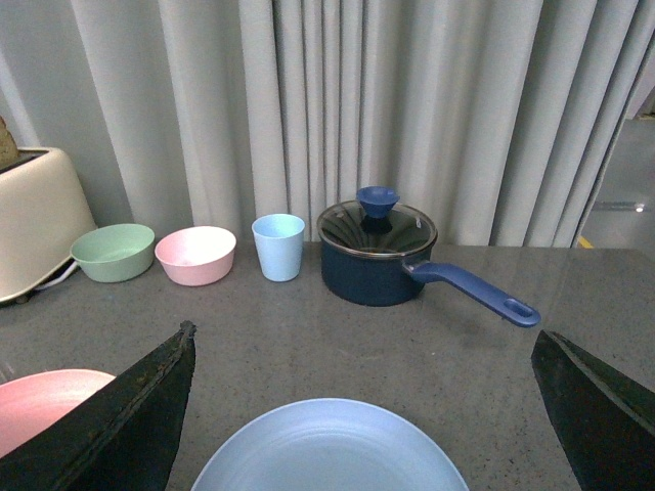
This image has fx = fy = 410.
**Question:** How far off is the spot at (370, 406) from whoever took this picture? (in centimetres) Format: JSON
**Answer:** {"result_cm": 38.2}

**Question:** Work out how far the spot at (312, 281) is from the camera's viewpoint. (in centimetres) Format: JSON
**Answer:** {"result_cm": 61.5}

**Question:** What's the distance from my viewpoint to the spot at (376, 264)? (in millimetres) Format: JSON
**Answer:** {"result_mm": 526}

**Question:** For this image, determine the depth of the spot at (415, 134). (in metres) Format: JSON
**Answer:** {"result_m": 0.640}

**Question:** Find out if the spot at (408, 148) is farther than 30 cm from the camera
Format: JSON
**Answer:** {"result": true}

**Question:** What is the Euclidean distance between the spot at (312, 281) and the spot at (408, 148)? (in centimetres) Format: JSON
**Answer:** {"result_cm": 26.6}

